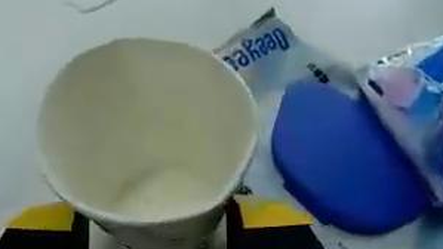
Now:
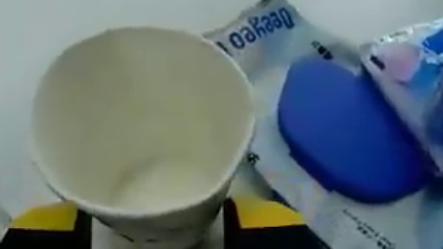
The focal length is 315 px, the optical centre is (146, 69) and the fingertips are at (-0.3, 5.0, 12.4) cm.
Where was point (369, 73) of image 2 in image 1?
[367, 97]
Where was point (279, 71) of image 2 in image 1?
[274, 96]
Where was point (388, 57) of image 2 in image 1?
[387, 81]
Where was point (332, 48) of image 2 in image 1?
[329, 70]
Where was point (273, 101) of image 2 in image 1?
[269, 127]
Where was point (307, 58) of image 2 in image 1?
[303, 81]
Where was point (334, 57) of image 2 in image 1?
[330, 80]
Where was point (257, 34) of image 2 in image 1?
[250, 57]
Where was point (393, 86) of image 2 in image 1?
[391, 111]
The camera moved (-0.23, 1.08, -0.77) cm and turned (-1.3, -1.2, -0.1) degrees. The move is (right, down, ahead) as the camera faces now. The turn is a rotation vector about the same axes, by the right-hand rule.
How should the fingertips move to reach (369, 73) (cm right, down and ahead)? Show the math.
In image 1: (367, 97)
Lens distortion: too large to triangulate
Depth by eye ≈ 15.6 cm
Right of the camera ≈ 13.5 cm
Down from the camera ≈ 0.2 cm
Offset = (right, down, depth) - fingertips = (13.5, 0.2, 15.6) - (-0.3, 5.0, 12.4) = (13.8, -4.8, 3.2) cm
Would closing now pinch that exact spot? no
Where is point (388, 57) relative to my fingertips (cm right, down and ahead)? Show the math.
In image 1: (387, 81)
Lens distortion: too large to triangulate
Depth by eye ≈ 13.7 cm
Right of the camera ≈ 13.5 cm
Down from the camera ≈ -0.7 cm
Offset = (right, down, depth) - fingertips = (13.5, -0.7, 13.7) - (-0.3, 5.0, 12.4) = (13.8, -5.7, 1.3) cm
Would closing now pinch that exact spot? no
